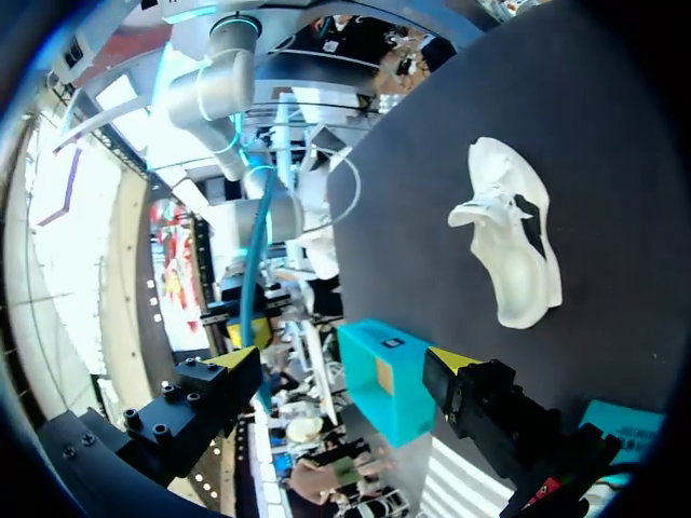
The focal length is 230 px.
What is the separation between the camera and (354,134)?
1.930 metres

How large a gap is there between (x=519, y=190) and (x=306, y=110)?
219.9 centimetres

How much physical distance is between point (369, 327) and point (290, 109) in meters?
2.773

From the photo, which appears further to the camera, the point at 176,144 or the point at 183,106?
the point at 176,144

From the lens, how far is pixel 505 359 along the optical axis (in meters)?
0.321

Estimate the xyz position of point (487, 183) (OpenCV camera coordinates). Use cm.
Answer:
(19.6, -10.9, 25.1)

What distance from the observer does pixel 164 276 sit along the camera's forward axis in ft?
17.050

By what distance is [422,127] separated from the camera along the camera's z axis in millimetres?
441

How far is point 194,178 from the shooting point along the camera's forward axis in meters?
4.541

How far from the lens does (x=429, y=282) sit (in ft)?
1.715

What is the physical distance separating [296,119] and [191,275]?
17.992 ft

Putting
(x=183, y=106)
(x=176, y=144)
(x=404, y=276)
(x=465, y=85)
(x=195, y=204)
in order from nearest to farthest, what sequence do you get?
(x=183, y=106), (x=465, y=85), (x=404, y=276), (x=176, y=144), (x=195, y=204)

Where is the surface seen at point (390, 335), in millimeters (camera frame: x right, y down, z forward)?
(140, 210, 647)

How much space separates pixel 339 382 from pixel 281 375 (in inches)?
51.25

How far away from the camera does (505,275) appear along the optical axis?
25.6cm

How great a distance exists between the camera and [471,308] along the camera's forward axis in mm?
406

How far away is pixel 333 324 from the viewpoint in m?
2.537

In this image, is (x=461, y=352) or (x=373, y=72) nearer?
(x=461, y=352)

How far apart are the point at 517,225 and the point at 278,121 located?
282.1cm

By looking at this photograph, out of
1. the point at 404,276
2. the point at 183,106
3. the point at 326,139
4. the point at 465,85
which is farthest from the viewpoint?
the point at 326,139

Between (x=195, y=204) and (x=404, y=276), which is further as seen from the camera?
(x=195, y=204)

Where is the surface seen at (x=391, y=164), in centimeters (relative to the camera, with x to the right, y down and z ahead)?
(13.5, -28.0, 58.7)

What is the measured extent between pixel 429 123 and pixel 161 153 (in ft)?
15.481
